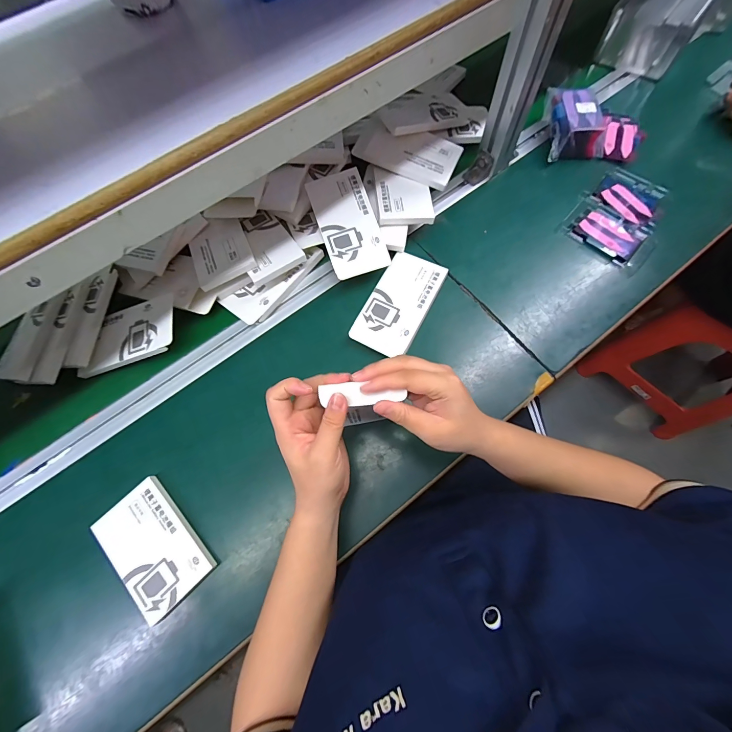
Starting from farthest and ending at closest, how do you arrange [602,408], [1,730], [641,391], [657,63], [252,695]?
[602,408] > [641,391] > [657,63] > [1,730] > [252,695]

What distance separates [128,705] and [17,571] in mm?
201

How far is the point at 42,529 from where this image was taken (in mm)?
386

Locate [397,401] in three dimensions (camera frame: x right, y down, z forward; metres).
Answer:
(0.029, 0.032, 0.292)

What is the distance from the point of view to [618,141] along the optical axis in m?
0.54

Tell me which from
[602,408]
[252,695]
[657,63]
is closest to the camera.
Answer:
[252,695]

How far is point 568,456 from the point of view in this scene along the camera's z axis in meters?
0.34

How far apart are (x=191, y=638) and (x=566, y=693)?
0.38 metres

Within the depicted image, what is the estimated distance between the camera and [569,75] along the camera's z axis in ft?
1.98

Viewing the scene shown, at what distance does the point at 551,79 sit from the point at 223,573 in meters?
0.93

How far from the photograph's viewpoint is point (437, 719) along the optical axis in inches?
6.57

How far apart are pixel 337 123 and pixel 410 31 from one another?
4.06 inches

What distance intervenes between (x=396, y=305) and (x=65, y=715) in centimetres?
58.6

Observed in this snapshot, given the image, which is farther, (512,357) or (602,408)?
(602,408)

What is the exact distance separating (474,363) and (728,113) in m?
0.64

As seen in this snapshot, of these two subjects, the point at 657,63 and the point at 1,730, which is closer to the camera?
the point at 1,730

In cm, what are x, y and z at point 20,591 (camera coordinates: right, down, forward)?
(-40.4, 26.3, 37.7)

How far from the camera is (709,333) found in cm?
76.3

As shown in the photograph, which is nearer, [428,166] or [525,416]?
[428,166]

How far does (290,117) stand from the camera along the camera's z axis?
30.1 cm

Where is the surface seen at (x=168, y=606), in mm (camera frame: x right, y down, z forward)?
(-214, 261, 351)

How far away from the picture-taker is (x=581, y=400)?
3.796 ft

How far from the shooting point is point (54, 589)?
374 millimetres
